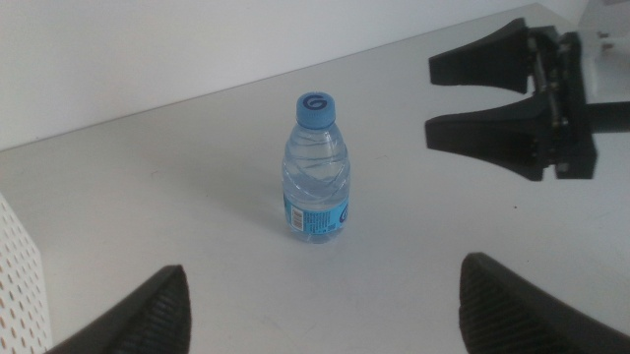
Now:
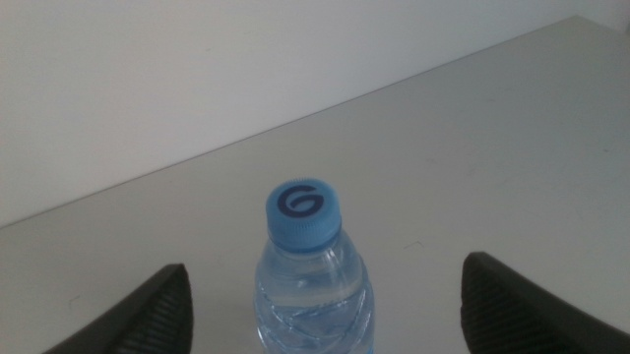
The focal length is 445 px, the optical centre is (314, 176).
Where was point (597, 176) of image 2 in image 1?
hidden
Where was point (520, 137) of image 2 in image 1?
[473, 92]
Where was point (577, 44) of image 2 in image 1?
[536, 22]
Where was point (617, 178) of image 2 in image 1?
hidden
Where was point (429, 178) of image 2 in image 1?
[401, 116]
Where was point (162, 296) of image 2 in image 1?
on the gripper
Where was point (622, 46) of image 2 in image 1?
[572, 26]
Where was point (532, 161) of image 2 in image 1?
[477, 110]
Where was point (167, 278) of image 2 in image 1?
on the gripper
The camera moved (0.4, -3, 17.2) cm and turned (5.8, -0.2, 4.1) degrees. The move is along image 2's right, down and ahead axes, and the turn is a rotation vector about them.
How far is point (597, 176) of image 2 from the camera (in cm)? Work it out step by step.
In image 1: hidden, so can't triangulate
Estimated depth: about 42.1 cm
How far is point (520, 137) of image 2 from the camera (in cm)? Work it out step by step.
In image 1: (473, 92)
Lens distortion: small
Corrected for the turn = (473, 92) rotated by (-5.8, 0.2, -4.1) degrees = (468, 127)
Parallax in x = 468 - 520 = -52 px
Pixels from centre = 468 - 314 = 154 px
Depth = (focal length * move right - pixels from centre * move ahead) / parallax = (445 * 0.4 - 154 * 17.2) / (-52) = (178 - 2648.8) / (-52) = -2470.8 / (-52) = 47.5 cm
